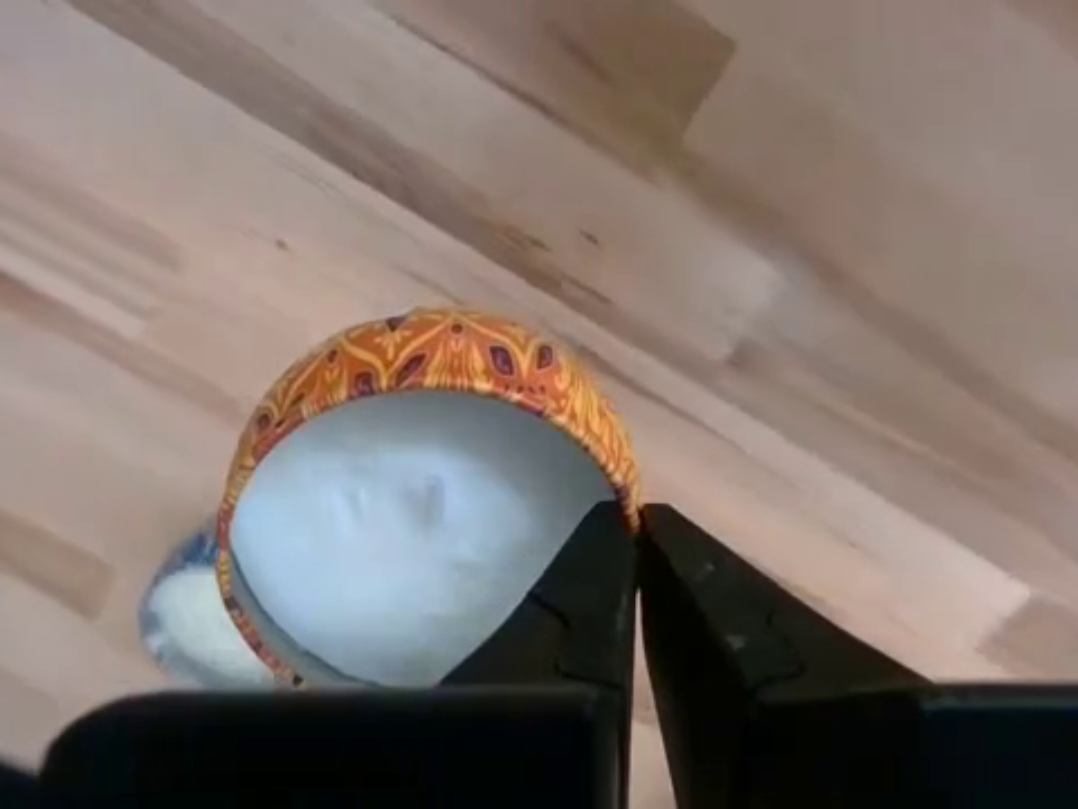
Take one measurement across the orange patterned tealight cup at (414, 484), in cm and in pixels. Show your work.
Actual size: about 6.2 cm
Edges: (234, 620), (577, 363)
Apparent size = sqrt((577 - 234)^2 + (620 - 363)^2) = 429 px
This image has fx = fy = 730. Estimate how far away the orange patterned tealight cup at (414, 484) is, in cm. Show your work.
Depth = focal length * actual size / apparent size = 730 * 6.2 / 429 = 10.6 cm
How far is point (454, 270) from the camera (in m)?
0.224
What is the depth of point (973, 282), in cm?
21.7
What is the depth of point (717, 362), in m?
0.232
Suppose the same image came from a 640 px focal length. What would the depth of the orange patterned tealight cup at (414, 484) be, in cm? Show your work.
Depth = focal length * actual size / apparent size = 640 * 6.2 / 429 = 9.2 cm
